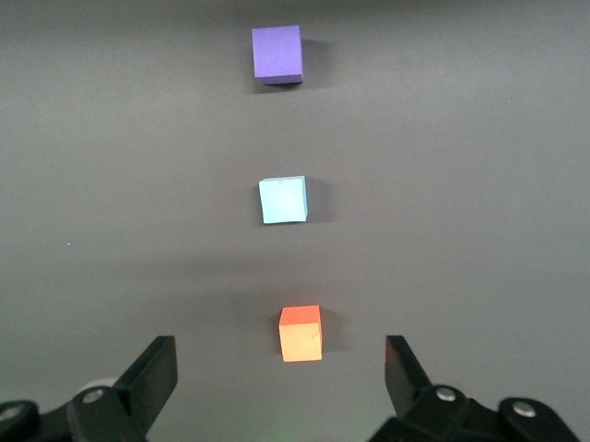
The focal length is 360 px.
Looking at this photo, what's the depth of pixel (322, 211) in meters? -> 0.557 m or so.
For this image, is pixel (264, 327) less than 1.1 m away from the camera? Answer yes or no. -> yes
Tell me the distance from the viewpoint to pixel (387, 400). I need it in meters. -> About 0.618 m from the camera.
